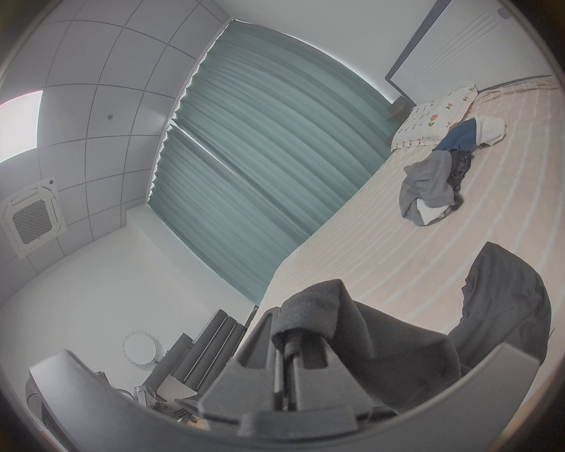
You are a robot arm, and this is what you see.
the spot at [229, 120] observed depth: 157.4cm
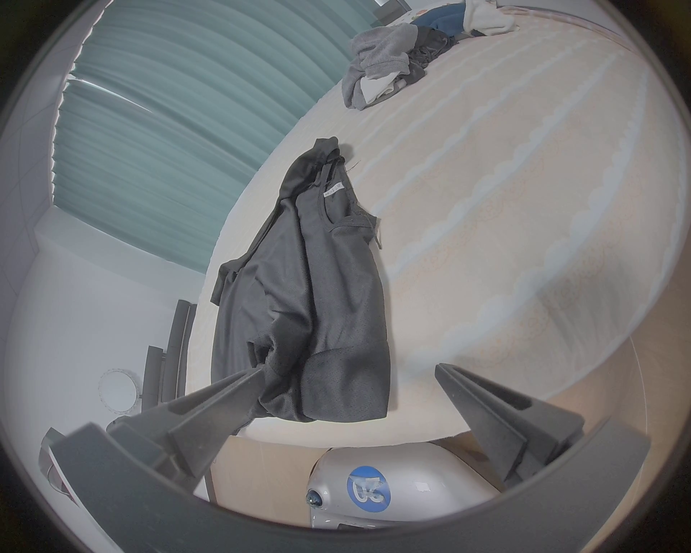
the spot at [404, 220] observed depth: 16.1cm
